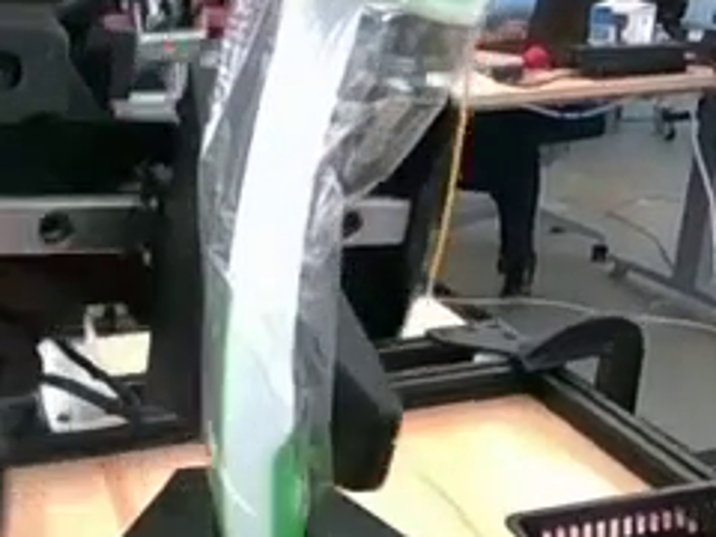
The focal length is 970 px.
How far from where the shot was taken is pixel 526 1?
288.7cm

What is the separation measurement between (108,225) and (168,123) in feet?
0.073

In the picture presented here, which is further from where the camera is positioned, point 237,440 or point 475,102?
point 475,102

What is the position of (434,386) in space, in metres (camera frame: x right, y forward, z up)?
(0.047, 0.674, -0.080)

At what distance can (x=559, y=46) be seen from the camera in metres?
2.801

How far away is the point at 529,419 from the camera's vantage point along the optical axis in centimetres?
66.7

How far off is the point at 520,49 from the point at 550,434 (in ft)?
7.516

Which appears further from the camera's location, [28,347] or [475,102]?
[475,102]

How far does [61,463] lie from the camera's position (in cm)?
57.4

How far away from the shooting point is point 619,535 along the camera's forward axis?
479 millimetres

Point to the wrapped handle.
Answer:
(237, 446)

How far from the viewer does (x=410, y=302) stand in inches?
8.11

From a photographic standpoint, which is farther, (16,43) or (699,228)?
(699,228)

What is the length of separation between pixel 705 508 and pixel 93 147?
410 mm

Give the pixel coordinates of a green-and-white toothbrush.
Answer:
(296, 156)

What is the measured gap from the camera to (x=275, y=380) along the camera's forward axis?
79 millimetres

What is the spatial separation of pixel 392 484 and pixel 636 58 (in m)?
2.267

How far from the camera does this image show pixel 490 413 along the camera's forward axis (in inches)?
26.30

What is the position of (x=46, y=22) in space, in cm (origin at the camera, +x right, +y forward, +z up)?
(-5.5, 16.6, 4.4)
